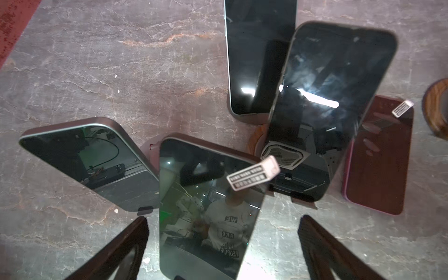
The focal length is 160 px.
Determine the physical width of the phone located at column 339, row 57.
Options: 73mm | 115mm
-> 73mm
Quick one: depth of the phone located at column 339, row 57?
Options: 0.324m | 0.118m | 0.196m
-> 0.118m
